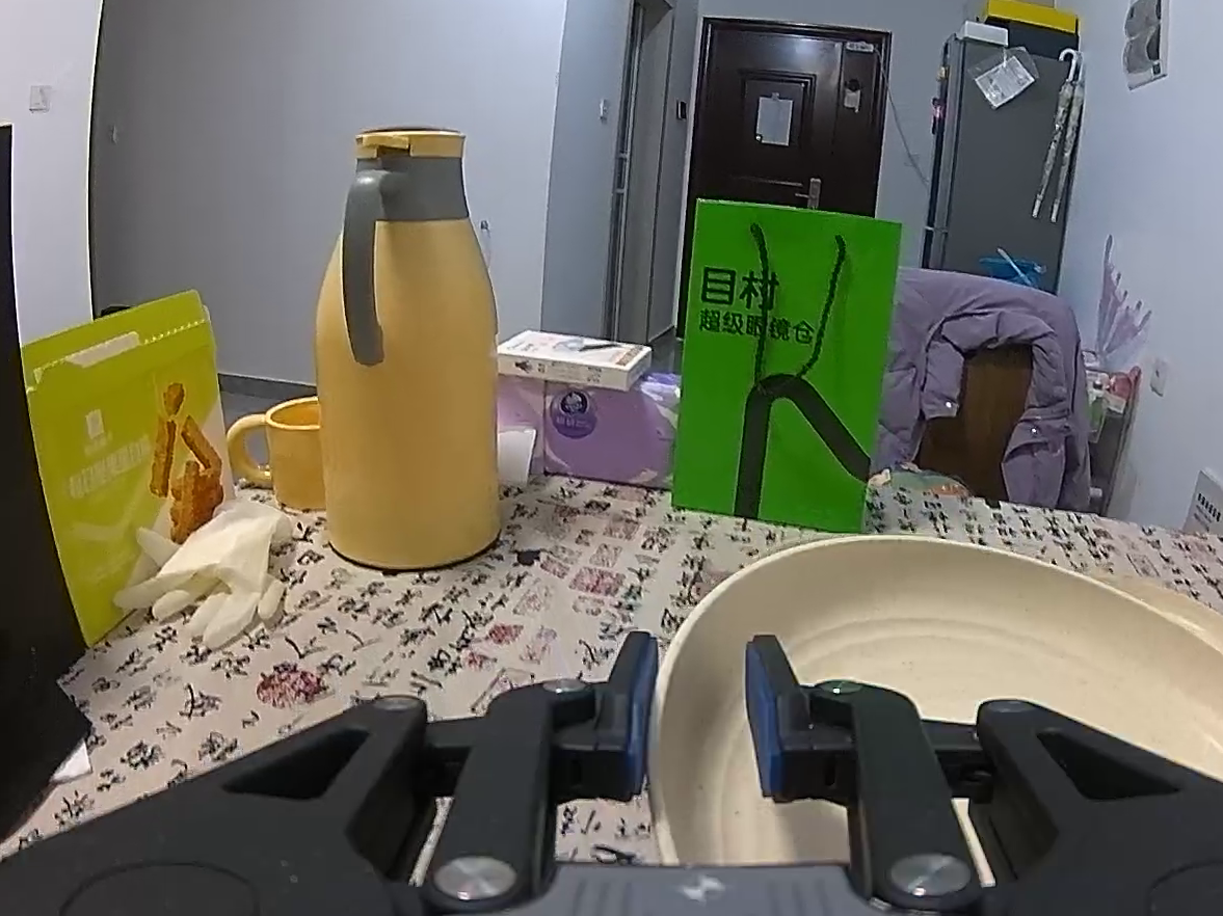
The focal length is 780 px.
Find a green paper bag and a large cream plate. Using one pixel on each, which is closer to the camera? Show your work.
Green paper bag: pixel (792, 292), depth ~ 61.7 cm
Large cream plate: pixel (954, 624), depth ~ 20.4 cm
Comparison: 20.4 < 61.7
Closer: large cream plate
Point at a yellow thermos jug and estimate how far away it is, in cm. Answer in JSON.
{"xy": [405, 311], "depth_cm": 47.6}
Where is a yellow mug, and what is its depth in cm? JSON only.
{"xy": [290, 428], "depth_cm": 58.4}
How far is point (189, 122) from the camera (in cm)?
284.1
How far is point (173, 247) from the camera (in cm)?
305.6
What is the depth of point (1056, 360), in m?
1.200
